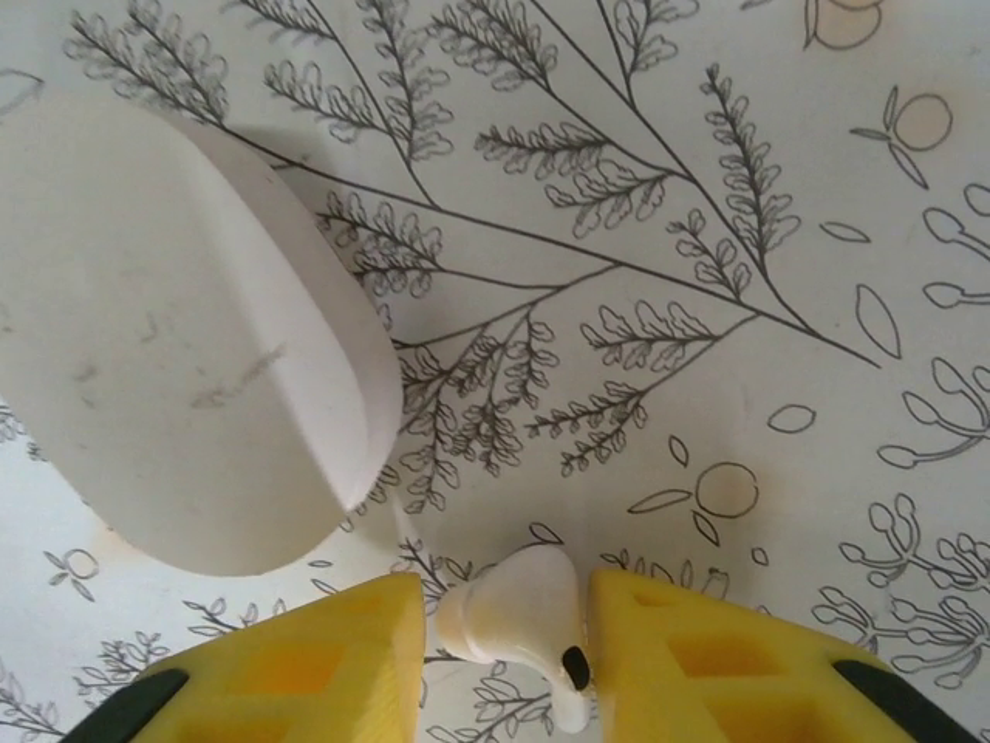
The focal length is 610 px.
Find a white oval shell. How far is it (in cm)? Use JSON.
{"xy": [184, 342], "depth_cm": 6.4}
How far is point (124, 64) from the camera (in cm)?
8.6
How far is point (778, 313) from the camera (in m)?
0.083
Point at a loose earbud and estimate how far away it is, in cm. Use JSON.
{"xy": [518, 609], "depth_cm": 8.6}
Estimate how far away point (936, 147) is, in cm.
7.7
